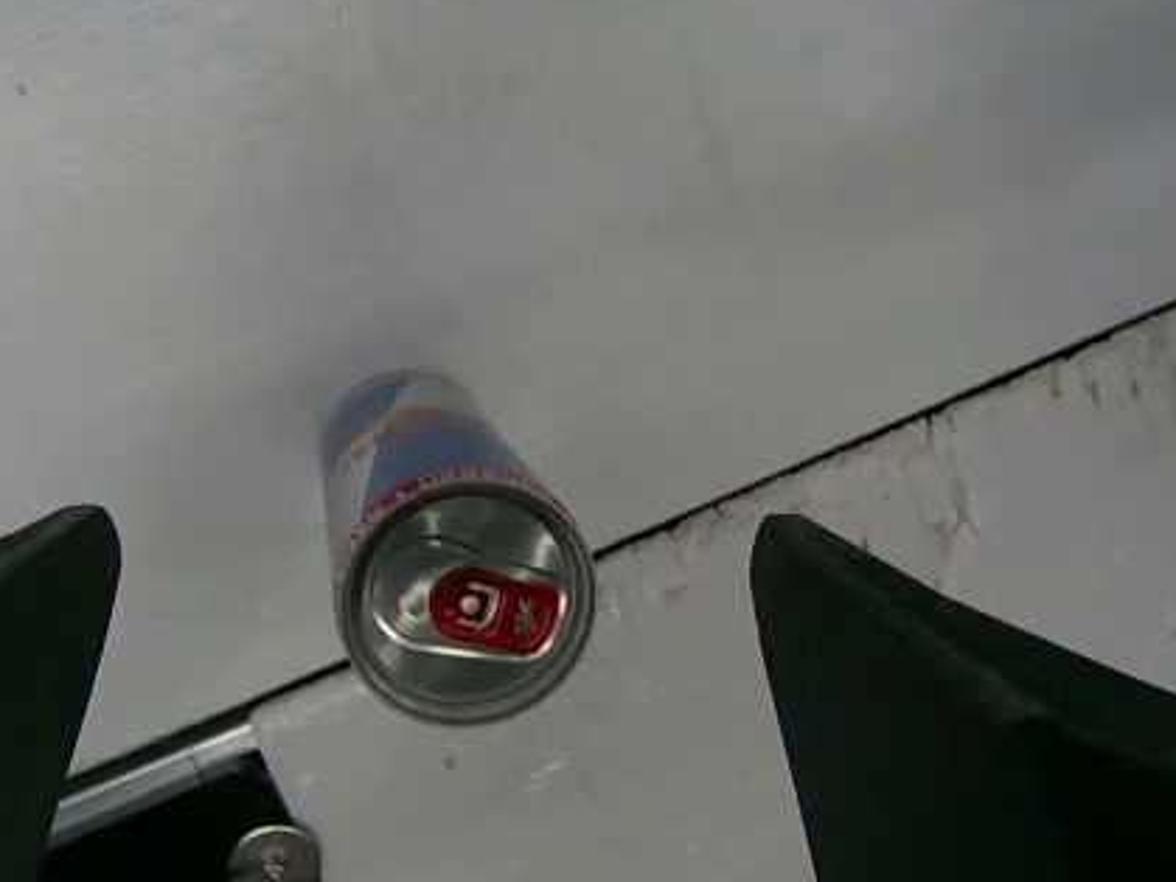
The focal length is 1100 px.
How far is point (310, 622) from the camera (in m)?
0.342
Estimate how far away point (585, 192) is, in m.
0.332
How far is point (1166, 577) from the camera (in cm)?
38.6
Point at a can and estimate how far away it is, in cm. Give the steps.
Location: (464, 571)
Edges: (333, 556), (579, 535)
Size in the image = sqrt((579 - 333)^2 + (556 - 535)^2) = 247 px
Actual size ≈ 4.8 cm
Distance = focal length * actual size / size in the image = 1100 * 4.8 / 247 = 21.4 cm
